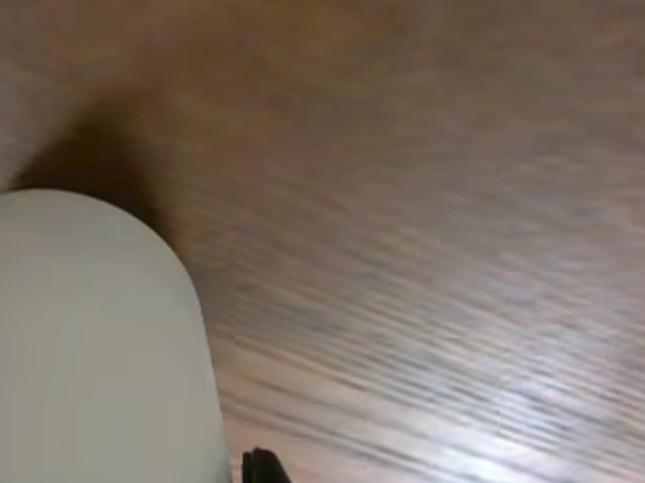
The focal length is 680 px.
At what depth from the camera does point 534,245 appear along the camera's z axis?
14.4cm

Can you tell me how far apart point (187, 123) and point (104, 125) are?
1.6 centimetres

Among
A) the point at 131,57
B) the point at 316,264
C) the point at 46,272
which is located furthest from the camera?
the point at 316,264

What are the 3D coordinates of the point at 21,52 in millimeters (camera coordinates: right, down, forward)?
(-56, -35, 119)

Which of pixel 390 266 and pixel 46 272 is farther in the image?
pixel 390 266

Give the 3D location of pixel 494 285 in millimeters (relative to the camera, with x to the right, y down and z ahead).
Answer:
(36, 9, 147)

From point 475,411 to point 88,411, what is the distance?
0.360 ft

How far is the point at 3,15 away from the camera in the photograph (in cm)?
11.6

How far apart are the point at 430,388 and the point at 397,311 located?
0.074 ft

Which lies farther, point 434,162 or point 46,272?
point 434,162

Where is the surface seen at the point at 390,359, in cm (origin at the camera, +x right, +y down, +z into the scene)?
(1.5, 2.7, 15.4)

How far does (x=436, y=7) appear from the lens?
122 millimetres

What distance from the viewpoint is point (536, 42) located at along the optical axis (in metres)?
0.126

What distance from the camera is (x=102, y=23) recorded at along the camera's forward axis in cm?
11.8

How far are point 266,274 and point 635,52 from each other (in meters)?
0.080

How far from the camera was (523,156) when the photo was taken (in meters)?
0.135

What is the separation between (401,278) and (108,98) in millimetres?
70

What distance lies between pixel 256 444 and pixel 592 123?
102mm

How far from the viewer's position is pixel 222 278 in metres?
0.142

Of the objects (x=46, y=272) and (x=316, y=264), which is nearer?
(x=46, y=272)

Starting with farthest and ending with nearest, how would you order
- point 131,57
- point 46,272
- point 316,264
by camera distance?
point 316,264, point 131,57, point 46,272

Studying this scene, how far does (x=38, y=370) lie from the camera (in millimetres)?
74

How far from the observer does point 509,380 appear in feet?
0.519
